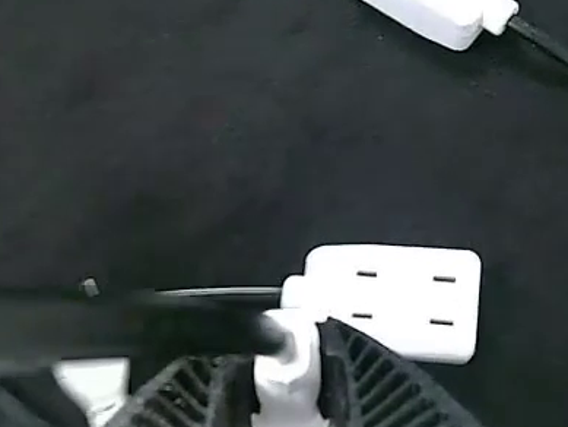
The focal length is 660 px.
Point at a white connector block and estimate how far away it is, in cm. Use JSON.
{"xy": [411, 297], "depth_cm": 18.3}
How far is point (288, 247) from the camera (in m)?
0.213
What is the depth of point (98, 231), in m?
0.221
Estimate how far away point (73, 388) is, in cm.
19.8
